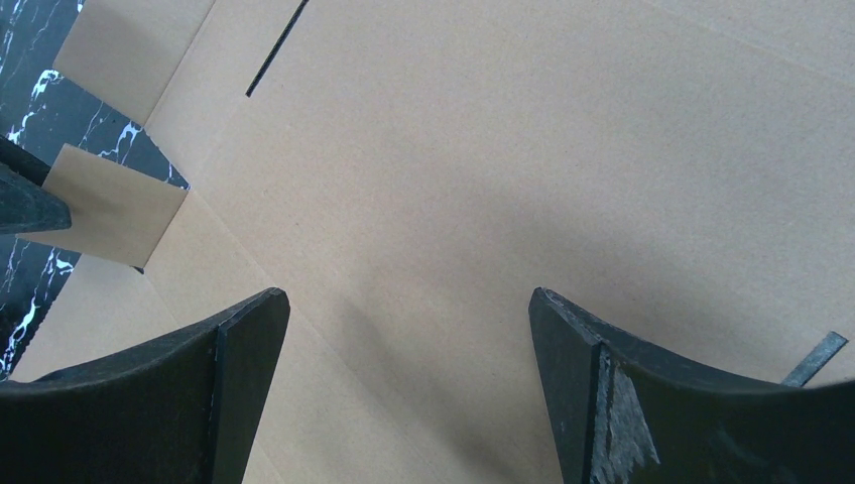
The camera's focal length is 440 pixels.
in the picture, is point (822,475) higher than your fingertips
no
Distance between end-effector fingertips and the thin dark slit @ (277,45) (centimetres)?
16.6 centimetres
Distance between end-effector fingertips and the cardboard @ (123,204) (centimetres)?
18.2 centimetres
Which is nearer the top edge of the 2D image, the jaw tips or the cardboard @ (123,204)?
the cardboard @ (123,204)
